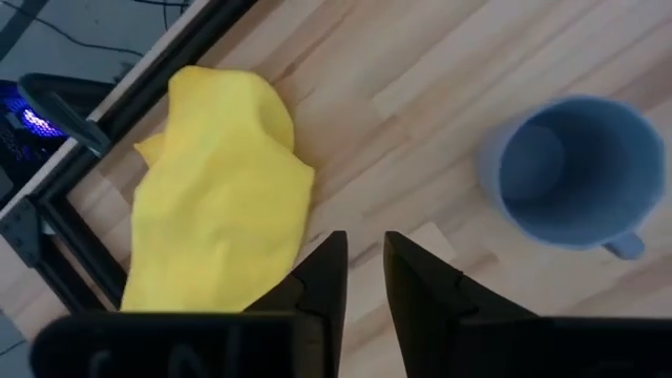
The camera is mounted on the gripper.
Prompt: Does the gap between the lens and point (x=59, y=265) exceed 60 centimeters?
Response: no

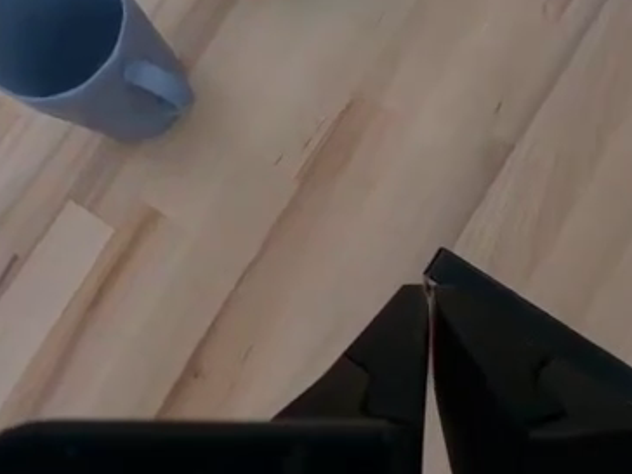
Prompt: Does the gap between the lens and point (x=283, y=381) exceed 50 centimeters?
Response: no

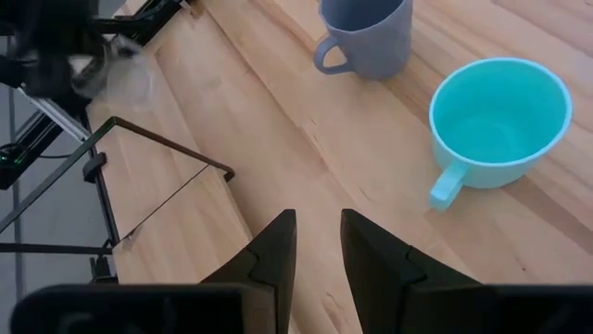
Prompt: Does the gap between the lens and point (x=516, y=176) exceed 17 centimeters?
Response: yes

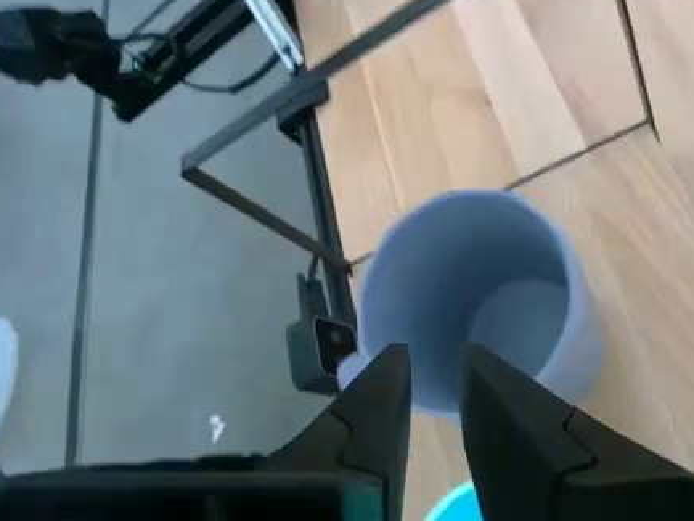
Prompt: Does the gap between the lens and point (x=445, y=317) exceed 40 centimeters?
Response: no

